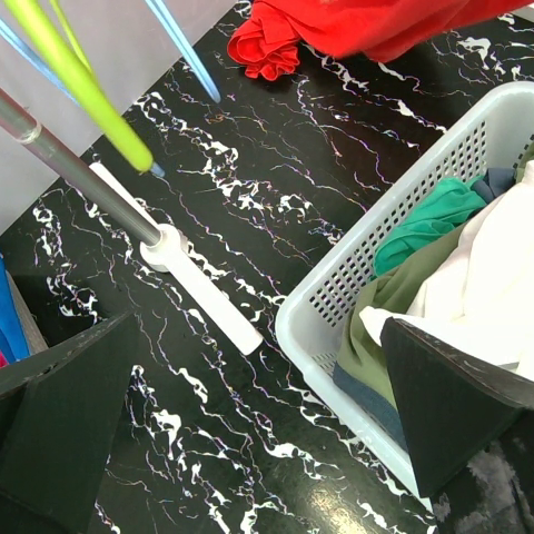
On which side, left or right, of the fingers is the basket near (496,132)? The basket near (496,132)? right.
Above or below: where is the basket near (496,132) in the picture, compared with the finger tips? In the picture, the basket near (496,132) is above the finger tips.
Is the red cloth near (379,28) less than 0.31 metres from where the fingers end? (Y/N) N
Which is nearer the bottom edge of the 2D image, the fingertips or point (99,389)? Point (99,389) is closer to the bottom edge than the fingertips.
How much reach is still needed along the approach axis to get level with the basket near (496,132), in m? 0.311 metres along the approach axis.
